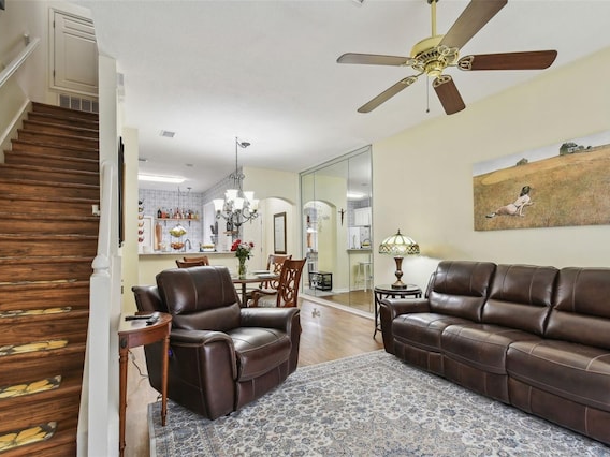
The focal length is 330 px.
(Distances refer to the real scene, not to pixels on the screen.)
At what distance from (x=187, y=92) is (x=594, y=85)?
3901mm

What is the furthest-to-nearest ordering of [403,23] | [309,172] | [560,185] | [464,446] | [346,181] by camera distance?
[309,172] → [346,181] → [560,185] → [403,23] → [464,446]

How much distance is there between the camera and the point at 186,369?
7.70 ft

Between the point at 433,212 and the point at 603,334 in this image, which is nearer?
the point at 603,334

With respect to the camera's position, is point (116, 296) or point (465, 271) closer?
point (116, 296)

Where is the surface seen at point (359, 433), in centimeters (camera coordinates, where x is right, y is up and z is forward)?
(36, -135, 213)

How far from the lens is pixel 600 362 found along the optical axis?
1.94 m

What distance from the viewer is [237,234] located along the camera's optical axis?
7.37 metres

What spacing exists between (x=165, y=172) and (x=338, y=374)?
21.8 feet

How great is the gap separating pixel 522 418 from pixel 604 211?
6.15 feet

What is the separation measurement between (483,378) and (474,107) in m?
2.99

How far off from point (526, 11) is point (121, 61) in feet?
10.7

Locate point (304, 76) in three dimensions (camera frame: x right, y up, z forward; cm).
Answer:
(0, 148, 320)

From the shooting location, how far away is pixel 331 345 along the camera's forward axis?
12.9 ft

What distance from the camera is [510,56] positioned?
1.90 m

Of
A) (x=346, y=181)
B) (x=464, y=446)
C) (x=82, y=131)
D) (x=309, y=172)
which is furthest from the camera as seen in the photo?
(x=309, y=172)

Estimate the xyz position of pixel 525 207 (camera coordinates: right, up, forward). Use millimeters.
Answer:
(2279, 216, 3281)

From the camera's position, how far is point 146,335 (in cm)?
210

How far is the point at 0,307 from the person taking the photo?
2283 mm

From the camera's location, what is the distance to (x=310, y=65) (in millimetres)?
3000

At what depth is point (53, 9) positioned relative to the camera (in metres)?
4.74

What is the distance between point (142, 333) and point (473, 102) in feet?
13.4
